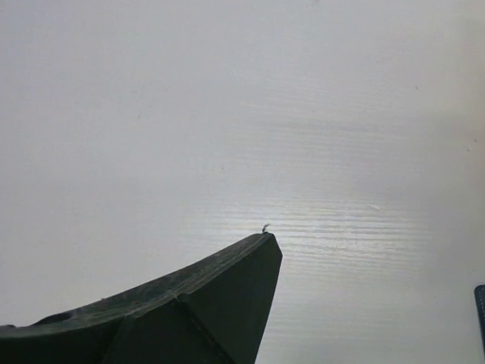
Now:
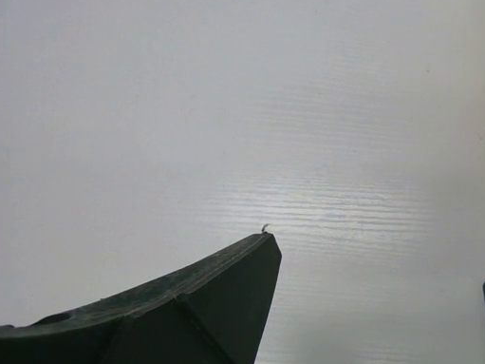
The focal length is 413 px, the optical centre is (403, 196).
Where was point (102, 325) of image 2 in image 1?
on the gripper
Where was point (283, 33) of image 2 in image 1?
[277, 55]
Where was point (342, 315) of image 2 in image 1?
[338, 322]
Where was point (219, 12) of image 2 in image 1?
[217, 37]
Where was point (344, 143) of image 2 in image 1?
[337, 157]
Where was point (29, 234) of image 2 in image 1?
[32, 250]
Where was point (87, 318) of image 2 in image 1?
on the gripper
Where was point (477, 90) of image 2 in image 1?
[463, 105]
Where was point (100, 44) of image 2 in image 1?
[103, 68]
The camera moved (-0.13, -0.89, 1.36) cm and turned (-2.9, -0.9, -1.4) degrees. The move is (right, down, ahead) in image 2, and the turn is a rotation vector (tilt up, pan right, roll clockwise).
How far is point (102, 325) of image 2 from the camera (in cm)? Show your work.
In image 1: it moves with the camera, so can't triangulate
Depth by eye ≈ 6.7 cm
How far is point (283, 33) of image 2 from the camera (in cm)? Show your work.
In image 1: (277, 55)
Lens distortion: small
Without the rotation = (277, 55) rotated by (2.9, 0.9, 1.4) degrees = (286, 29)
Parallax in y = 29 - 33 = -4 px, too small to triangulate
Depth by eye ≈ 32.8 cm
